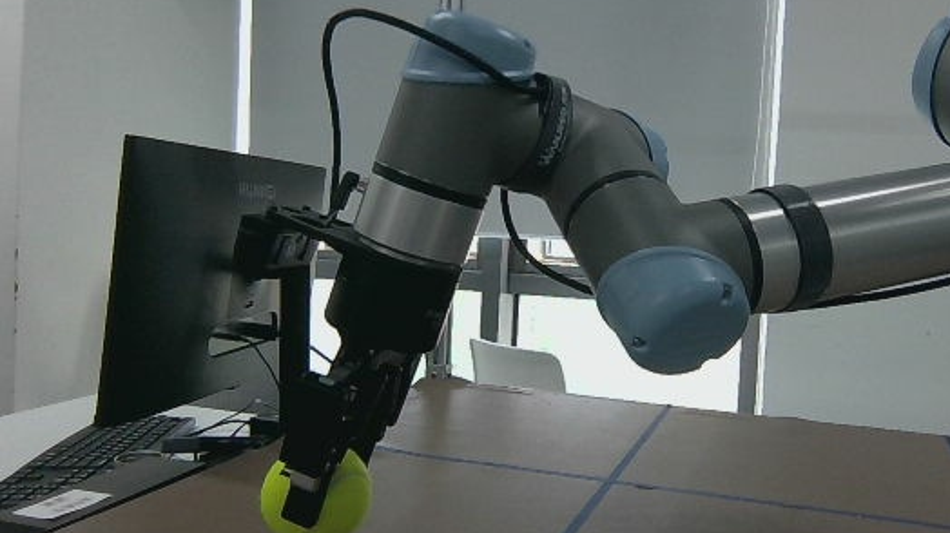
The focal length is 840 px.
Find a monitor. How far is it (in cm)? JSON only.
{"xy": [191, 338], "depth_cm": 102.2}
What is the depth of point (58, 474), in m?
1.062
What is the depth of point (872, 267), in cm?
50.6
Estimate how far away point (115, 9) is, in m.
2.289
